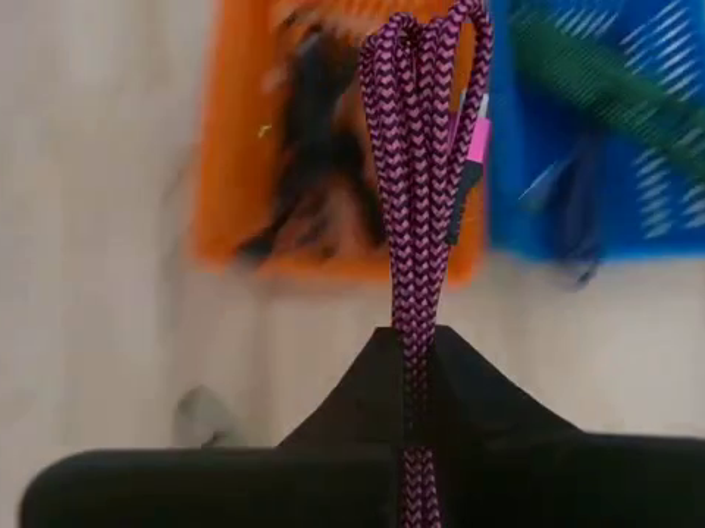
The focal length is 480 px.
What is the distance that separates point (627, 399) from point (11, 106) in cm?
35.2

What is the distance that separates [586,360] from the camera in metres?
0.25

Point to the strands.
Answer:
(410, 360)

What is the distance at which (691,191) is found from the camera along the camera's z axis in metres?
0.22

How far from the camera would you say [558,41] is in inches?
9.20

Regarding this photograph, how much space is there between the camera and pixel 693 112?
20.9 centimetres

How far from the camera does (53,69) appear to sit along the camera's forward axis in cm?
24.2

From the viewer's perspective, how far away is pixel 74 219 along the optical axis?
23.2 centimetres

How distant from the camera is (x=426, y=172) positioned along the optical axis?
0.09 meters

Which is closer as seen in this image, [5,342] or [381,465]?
[381,465]

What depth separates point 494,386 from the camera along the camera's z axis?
75 mm

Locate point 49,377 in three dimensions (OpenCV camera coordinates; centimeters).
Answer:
(-14.0, 5.3, 22.0)

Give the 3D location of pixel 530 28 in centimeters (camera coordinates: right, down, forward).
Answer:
(9.1, -11.9, 23.9)

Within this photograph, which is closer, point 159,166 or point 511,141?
point 511,141

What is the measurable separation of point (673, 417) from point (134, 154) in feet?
1.04

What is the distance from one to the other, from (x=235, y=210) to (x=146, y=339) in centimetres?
7.7

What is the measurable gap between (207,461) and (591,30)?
0.31m

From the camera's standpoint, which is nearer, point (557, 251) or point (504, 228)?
point (557, 251)

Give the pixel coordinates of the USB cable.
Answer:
[420,176]
